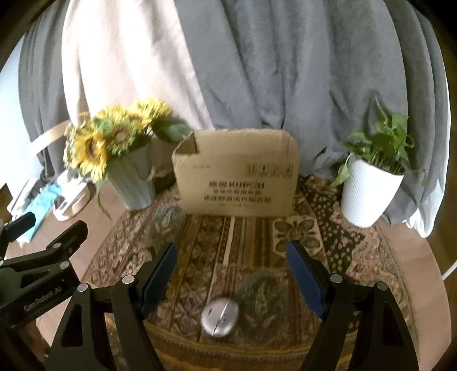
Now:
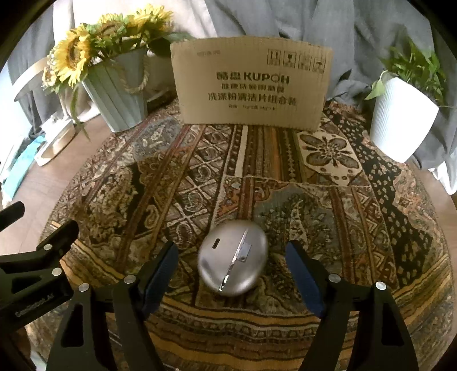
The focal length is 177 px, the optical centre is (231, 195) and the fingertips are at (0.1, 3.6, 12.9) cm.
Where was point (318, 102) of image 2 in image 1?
[289, 197]
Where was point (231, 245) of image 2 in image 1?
[219, 310]
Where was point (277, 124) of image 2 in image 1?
[257, 215]
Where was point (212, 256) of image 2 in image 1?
[208, 317]
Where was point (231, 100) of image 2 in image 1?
[221, 200]
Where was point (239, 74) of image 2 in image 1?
[226, 183]
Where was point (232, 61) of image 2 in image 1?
[220, 173]
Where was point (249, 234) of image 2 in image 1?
[227, 306]
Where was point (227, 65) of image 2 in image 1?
[217, 176]
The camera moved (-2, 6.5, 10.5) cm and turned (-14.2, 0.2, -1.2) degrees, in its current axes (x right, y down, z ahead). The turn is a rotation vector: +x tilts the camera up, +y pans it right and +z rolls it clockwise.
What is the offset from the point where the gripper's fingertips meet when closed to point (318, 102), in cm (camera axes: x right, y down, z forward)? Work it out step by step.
In image 1: (289, 197)
Lens distortion: too large to triangulate
Depth by eye ~ 21.1 cm
Right of the camera ~ 13.0 cm
Down from the camera ~ -13.9 cm
From the fingertips = (right, down, depth) - fingertips = (13.0, -13.9, 21.1) - (0.1, 3.6, 12.9) = (12.9, -17.5, 8.2) cm
Between the fingers? no
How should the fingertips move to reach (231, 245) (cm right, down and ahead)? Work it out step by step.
In image 1: (219, 310)
Lens distortion: too large to triangulate
Depth by eye ~ 11.5 cm
Right of the camera = (x - centre x) * depth / focal length = (231 - 231) * 11.5 / 177 = 0.0 cm
Down from the camera = (y - centre y) * depth / focal length = (245 - 195) * 11.5 / 177 = 3.2 cm
From the fingertips = (right, down, depth) - fingertips = (0.0, 3.2, 11.5) - (0.1, 3.6, 12.9) = (-0.1, -0.4, -1.4) cm
Between the fingers? yes
